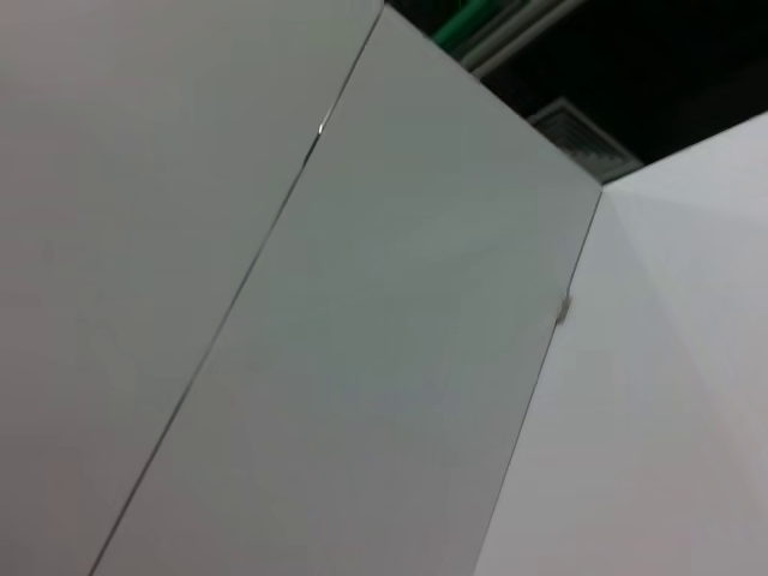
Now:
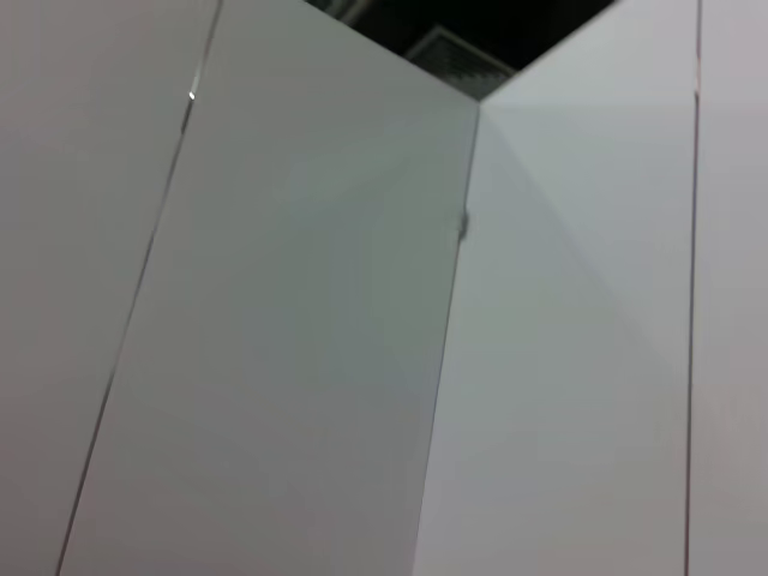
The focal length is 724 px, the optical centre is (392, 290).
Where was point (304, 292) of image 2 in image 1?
[388, 345]
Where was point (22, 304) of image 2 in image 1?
[115, 304]
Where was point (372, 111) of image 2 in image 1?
[492, 175]
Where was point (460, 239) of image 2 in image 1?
[557, 323]
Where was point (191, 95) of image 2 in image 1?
[319, 130]
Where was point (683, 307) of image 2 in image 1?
out of view
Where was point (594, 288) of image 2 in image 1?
[701, 409]
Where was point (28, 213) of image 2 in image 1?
[141, 216]
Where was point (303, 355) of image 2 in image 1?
[373, 410]
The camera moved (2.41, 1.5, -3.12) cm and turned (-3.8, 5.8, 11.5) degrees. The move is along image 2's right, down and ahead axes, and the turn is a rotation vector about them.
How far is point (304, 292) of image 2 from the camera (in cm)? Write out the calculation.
Same point in image 1: (388, 345)
Lens distortion: small
Without the rotation = (388, 345) rotated by (3.8, -5.8, -11.5) degrees = (321, 304)
Shift in x = 321 - 304 = 17 px
Pixels from centre = 321 - 392 = -71 px
Depth = (focal length · move right - pixels from centre · move ahead) / shift = (724 · 2.41 - (-71) · (-3.12)) / 17 = (1744.84 - 221.52) / 17 = 1523.32 / 17 = 89.6 cm
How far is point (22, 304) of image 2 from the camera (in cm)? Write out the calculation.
Same point in image 1: (115, 304)
Lens distortion: small
Without the rotation = (115, 304) rotated by (3.8, -5.8, -11.5) degrees = (32, 321)
Shift in y = 321 - 304 = 17 px
Pixels from centre = 321 - 290 = 31 px
Depth = (focal length · move down - pixels from centre · move ahead) / shift = (724 · 1.5 - 31 · (-3.12)) / 17 = (1086 - (-96.72)) / 17 = 1182.72 / 17 = 69.6 cm
